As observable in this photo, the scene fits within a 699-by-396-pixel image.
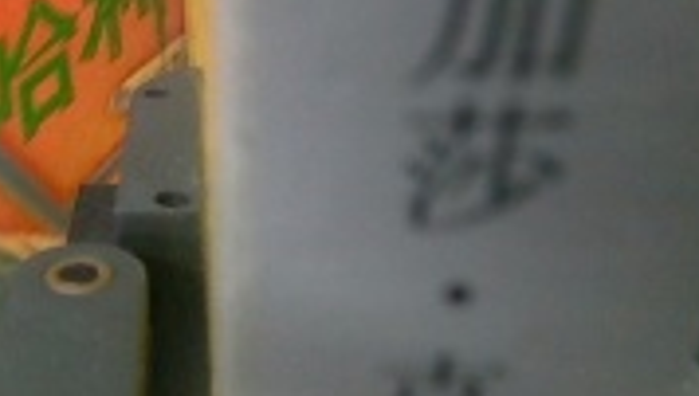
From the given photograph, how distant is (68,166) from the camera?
0.515ft

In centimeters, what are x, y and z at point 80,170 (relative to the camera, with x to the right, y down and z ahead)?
(-5.2, -0.5, 16.1)

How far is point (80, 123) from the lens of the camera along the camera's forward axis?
15.6 centimetres

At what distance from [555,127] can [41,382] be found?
4.1 cm

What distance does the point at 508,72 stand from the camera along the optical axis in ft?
0.127

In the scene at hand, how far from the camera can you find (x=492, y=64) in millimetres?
38

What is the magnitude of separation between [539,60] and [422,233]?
0.035 ft

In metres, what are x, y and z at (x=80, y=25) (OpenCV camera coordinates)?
(-0.048, -0.031, 0.147)

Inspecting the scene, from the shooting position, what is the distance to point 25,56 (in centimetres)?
13.6

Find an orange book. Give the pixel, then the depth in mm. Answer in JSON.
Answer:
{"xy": [5, 33], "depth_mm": 131}

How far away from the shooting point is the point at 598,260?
0.045 meters

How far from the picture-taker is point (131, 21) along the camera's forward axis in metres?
0.160

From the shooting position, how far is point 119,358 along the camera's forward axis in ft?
0.209
